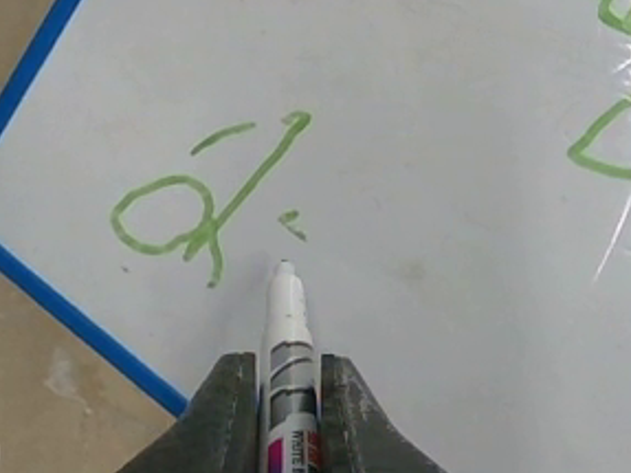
Q1. Point to a marker, then give the depth in inches.
A1. column 286, row 456, 4.7 inches

